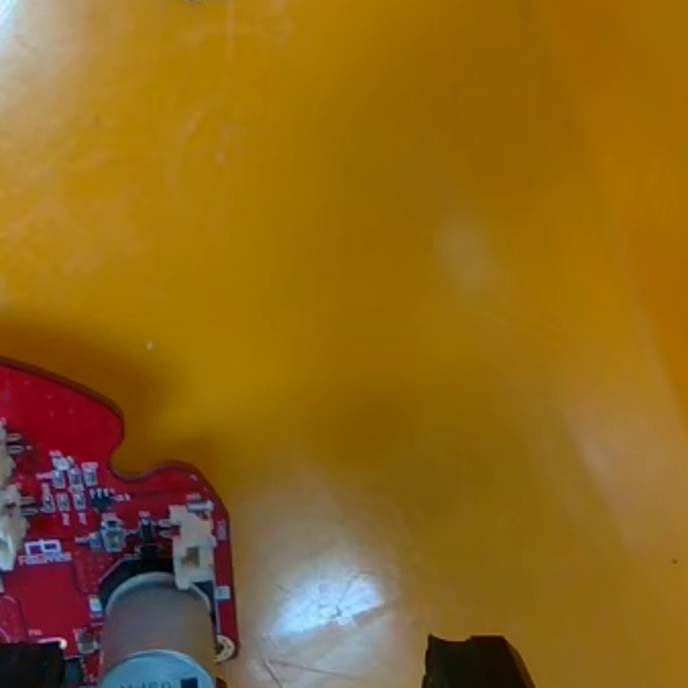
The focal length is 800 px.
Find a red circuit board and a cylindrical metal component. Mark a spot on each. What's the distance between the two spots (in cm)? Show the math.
Red circuit board: pixel (62, 450), depth ≈ 10.8 cm
Cylindrical metal component: pixel (157, 654), depth ≈ 10.5 cm
Offset across the image ≈ 2.9 cm
Depth offset = 10.8 − 10.5 = 0.3 cm
Straight-line distance = √(offset across the image² + depth offset²) = √(2.9² + 0.3²) = 2.9 cm
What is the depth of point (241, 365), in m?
0.122
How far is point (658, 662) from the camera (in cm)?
14.5
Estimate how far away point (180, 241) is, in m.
0.116
